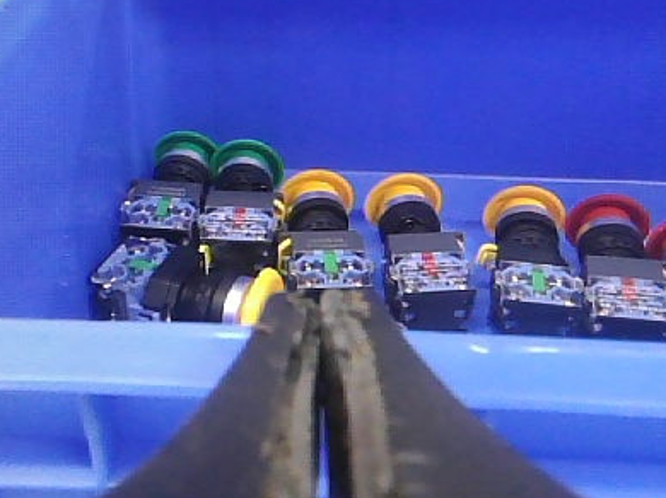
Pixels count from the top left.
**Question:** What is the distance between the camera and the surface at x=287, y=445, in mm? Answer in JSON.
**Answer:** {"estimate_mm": 83}

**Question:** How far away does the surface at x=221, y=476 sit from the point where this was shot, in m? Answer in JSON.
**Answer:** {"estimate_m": 0.077}

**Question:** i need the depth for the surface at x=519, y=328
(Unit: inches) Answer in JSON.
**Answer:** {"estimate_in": 14.4}

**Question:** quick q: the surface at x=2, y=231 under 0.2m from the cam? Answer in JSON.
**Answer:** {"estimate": false}

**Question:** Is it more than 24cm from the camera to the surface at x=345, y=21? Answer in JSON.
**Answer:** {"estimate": true}

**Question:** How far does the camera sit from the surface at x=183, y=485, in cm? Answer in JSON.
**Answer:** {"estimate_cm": 7.5}

